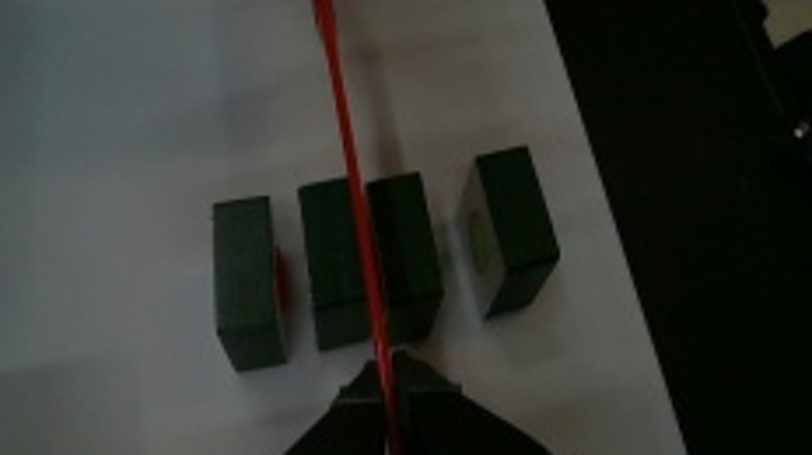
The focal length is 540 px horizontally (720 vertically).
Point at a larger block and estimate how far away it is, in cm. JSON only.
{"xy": [246, 288], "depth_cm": 17.2}
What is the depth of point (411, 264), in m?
0.167
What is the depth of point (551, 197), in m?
0.217
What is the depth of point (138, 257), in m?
0.208
